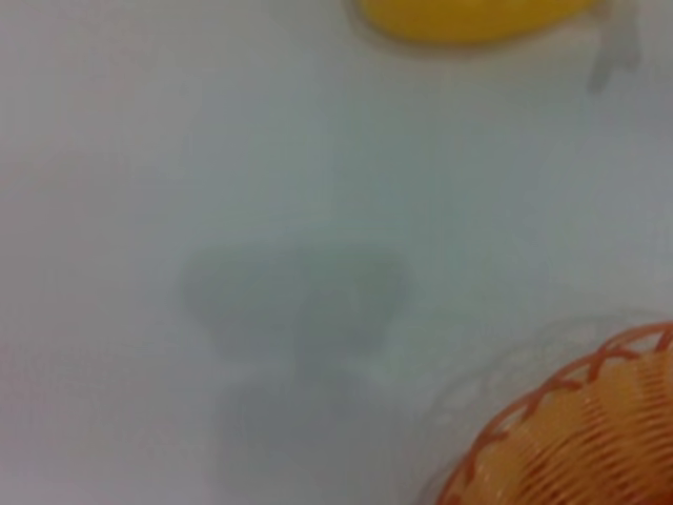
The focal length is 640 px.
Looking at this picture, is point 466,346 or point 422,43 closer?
point 466,346

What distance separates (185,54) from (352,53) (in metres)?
0.105

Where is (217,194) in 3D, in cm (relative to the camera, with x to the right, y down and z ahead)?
(-6.1, -3.4, 35.1)

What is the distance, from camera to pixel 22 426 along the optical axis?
0.976ft

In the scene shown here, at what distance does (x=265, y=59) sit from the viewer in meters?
0.398

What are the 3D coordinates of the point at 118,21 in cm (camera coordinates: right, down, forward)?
(-13.9, -15.4, 42.5)

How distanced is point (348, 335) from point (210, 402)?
7.1 centimetres

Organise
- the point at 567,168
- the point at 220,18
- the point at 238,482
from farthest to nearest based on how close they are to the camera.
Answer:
the point at 220,18
the point at 567,168
the point at 238,482

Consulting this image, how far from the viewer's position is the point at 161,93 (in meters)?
0.391

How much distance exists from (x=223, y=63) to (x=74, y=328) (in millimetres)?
185

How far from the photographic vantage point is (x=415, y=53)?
38.9 cm

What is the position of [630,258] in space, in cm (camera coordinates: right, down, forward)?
(14.5, 0.1, 31.2)

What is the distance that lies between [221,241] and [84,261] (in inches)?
2.84

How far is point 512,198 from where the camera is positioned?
334mm

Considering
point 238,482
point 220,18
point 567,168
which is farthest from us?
point 220,18

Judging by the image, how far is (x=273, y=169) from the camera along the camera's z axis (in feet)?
1.167

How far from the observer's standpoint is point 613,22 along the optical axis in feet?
1.270

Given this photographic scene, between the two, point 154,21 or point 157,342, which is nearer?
point 157,342

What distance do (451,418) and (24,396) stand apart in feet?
0.650

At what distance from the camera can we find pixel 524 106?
0.363 m

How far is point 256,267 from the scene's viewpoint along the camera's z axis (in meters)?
0.327

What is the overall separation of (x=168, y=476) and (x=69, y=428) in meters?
0.053
